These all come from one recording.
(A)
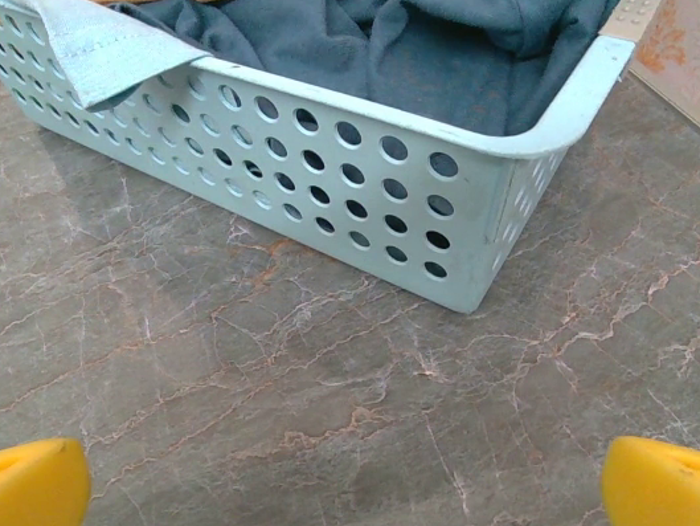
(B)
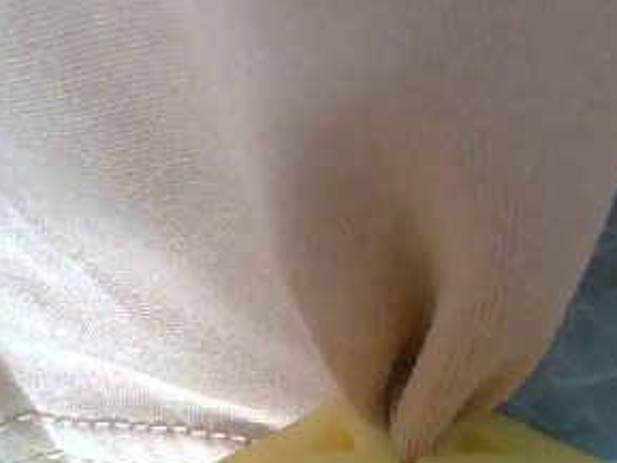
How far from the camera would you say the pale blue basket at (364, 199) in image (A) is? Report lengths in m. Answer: 0.167
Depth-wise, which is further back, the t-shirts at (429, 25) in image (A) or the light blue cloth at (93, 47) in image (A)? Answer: t-shirts
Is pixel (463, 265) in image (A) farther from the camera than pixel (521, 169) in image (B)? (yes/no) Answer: Yes.
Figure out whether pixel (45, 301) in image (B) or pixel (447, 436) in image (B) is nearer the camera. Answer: pixel (447, 436) in image (B)
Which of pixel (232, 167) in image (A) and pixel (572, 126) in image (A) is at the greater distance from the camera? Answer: pixel (232, 167) in image (A)
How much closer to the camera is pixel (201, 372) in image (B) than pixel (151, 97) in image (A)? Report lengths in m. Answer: 0.087
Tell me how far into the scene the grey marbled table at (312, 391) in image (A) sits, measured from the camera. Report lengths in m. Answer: 0.175
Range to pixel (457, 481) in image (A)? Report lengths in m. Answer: 0.153
